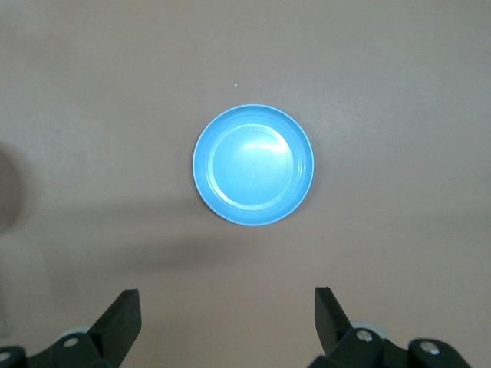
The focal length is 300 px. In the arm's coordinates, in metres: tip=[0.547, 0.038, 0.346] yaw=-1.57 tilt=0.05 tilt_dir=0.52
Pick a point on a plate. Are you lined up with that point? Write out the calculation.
Plate: at (253, 159)
Going straight down, the gripper lands at: (244, 206)
Error right in the image ~ 0.017 m
Error up in the image ~ 0.078 m
Image right, in the arm's axes = (cos(yaw), sin(yaw)) = (cos(-1.57), sin(-1.57)) = (0.001, -1.000)
Image up, in the arm's axes = (-sin(yaw), cos(yaw)) = (1.000, 0.001)
Move = error right * image right + error up * image up = 0.017 * (0.001, -1.000) + 0.078 * (1.000, 0.001) = (0.078, -0.017) m
New position = tip + move = (0.547, 0.038) + (0.078, -0.017) = (0.625, 0.021) m
Distance to move = sqrt(0.078**2 + (-0.017)**2) = 0.080 m
Lined up (within 0.02 m)? 0.080 >= 0.02, so no
